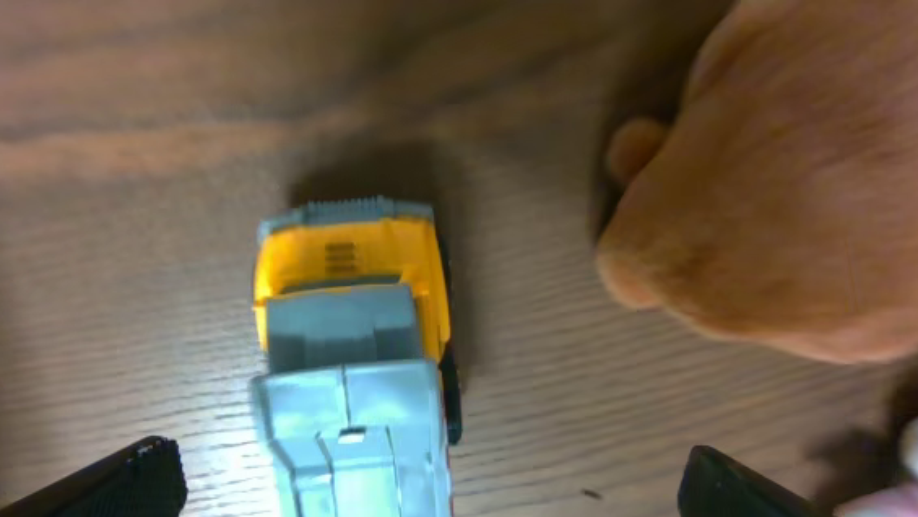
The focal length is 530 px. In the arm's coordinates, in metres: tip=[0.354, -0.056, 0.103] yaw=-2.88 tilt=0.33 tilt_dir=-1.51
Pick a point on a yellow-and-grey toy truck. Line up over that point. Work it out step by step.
Yellow-and-grey toy truck: pixel (356, 405)
Going straight down, the gripper lands at: (414, 417)
Offset right in the image ≈ -0.014 m
Offset up in the image ≈ 0.003 m
Image right, in the arm's axes = (cos(yaw), sin(yaw)) = (cos(-2.88), sin(-2.88)) = (-0.966, -0.259)
Image up, in the arm's axes = (-sin(yaw), cos(yaw)) = (0.259, -0.966)
Move = offset right × image right + offset up × image up = -0.014 × (-0.966, -0.259) + 0.003 × (0.259, -0.966) = (0.014, 0.001) m
Goal = tip + move = (0.354, -0.056) + (0.014, 0.001) = (0.368, -0.055) m
Length of the move = √(0.014² + 0.001²) = 0.014 m
Already lined up (within 0.02 m)? 0.014 < 0.02, so yes
